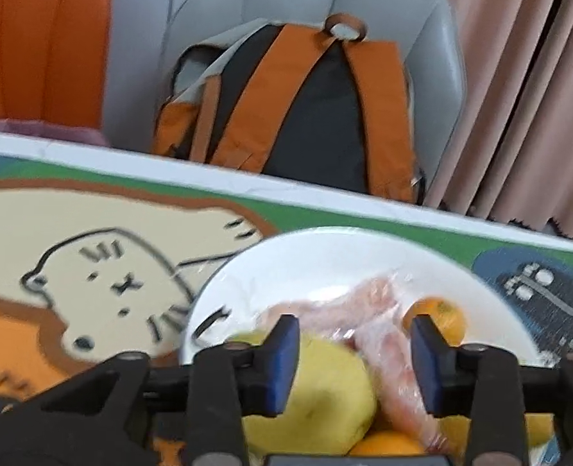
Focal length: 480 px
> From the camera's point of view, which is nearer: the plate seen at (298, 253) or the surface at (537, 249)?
plate seen at (298, 253)
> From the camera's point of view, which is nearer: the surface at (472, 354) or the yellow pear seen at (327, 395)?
surface at (472, 354)
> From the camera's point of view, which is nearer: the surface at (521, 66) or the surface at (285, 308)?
surface at (285, 308)
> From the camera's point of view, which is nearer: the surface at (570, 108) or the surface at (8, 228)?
surface at (8, 228)
